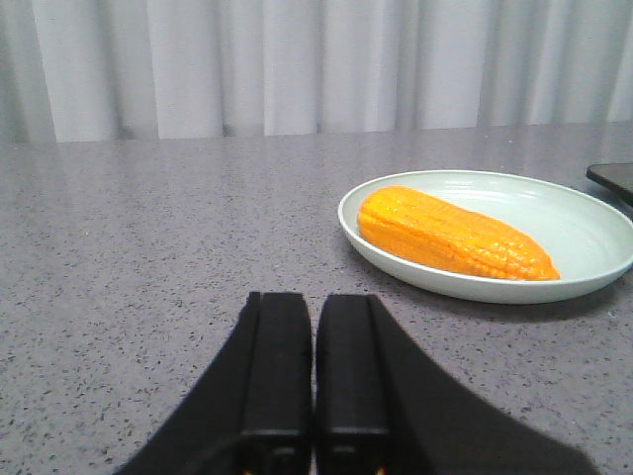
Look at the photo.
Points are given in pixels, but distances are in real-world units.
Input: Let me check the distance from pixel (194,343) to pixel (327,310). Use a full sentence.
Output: A string stretched from pixel (194,343) to pixel (327,310) would measure 6.6 in.
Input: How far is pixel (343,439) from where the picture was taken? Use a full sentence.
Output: Seen from the camera, pixel (343,439) lies at a depth of 3.0 in.
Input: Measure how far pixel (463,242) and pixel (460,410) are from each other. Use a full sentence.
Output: The estimated distance from pixel (460,410) to pixel (463,242) is 9.1 in.
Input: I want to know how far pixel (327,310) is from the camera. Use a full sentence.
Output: From the lens, pixel (327,310) is about 4.2 in away.
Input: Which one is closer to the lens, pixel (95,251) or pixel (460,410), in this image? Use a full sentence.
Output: Out of pixel (95,251) and pixel (460,410), closest to the camera is pixel (460,410).
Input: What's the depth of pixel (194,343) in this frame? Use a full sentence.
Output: The distance between the lens and pixel (194,343) is 10.0 in.
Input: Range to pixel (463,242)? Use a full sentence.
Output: From the lens, pixel (463,242) is about 11.4 in away.
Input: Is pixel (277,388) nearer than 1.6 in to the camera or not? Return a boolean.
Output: False
